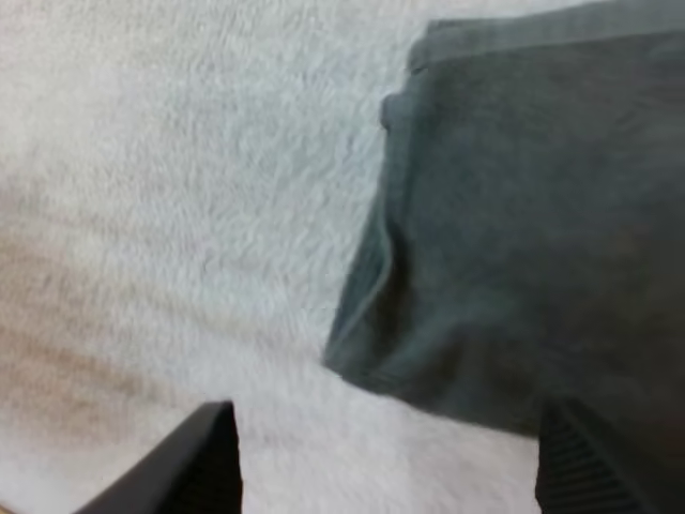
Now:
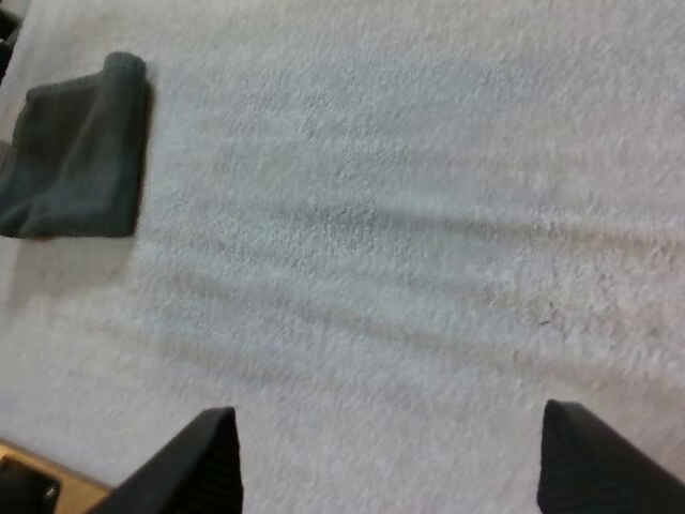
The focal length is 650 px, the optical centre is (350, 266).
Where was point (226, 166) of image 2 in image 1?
[181, 132]
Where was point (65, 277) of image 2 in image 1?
out of view
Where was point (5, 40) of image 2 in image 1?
out of view
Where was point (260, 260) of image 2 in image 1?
[244, 276]
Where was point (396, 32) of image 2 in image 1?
out of view
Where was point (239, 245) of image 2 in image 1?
[212, 251]
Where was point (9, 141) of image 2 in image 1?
out of view
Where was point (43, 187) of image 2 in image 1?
out of view
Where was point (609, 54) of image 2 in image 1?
out of view
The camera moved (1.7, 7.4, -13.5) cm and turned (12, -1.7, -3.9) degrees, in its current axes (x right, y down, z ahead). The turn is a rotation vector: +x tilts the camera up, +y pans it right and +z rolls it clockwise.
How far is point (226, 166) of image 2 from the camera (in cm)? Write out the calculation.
Same point in image 1: (181, 132)
Lens distortion: small
With the camera's turn undone = (181, 132) rotated by (-12, 1.7, 3.9) degrees = (210, 260)
Shift in y = 260 - 166 = 94 px
Pixels from centre = 260 - 266 = -6 px
Depth = (focal length × move down - pixels from centre × move ahead) / shift = (650 × 7.4 - (-6) × (-13.5)) / 94 = (4810 - 81) / 94 = 4729 / 94 = 50.3 cm
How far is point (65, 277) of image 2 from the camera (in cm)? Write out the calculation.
Same point in image 1: out of view, so can't triangulate
Depth ≈ 56.0 cm
